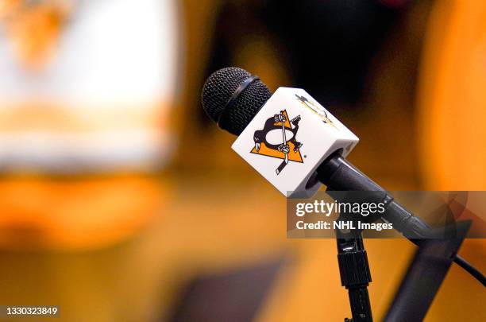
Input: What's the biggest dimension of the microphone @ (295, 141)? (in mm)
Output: Approx. 217mm.
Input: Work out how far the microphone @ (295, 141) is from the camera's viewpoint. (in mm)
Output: Approx. 588mm.
